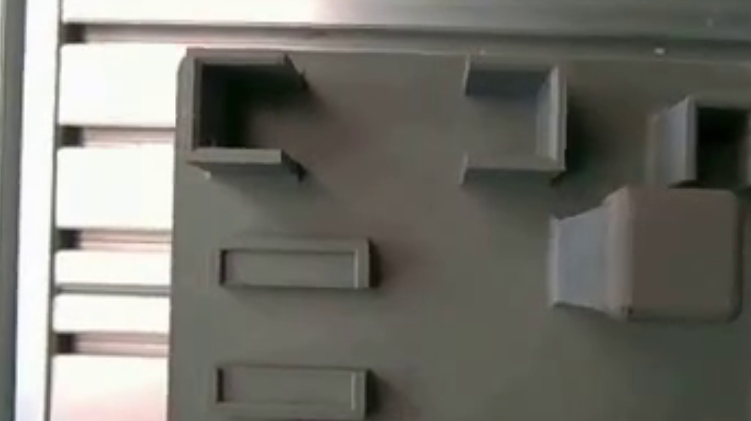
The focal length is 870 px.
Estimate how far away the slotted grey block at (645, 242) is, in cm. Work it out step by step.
Real size: about 2.8 cm
Edges: (644, 319), (647, 188)
Apparent size = sqrt((647 - 644)^2 + (319 - 188)^2) = 131 px
Depth = focal length * real size / apparent size = 870 * 2.8 / 131 = 18.6 cm
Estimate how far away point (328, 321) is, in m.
0.325
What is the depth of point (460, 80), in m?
0.325
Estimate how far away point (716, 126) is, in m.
0.303
